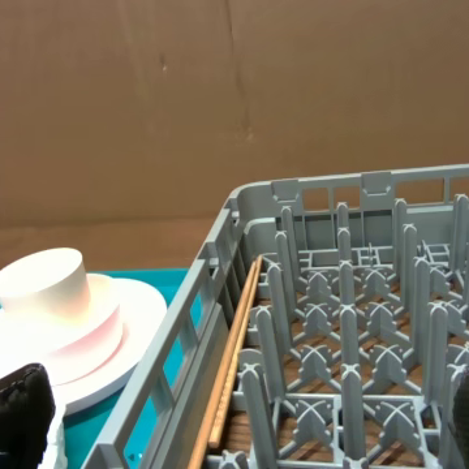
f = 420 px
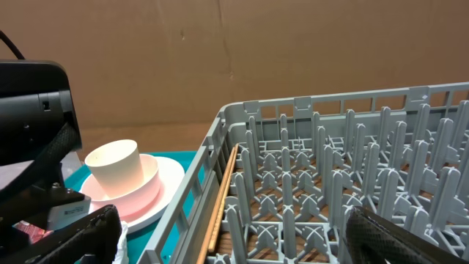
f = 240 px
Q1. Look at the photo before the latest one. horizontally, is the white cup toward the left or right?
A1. left

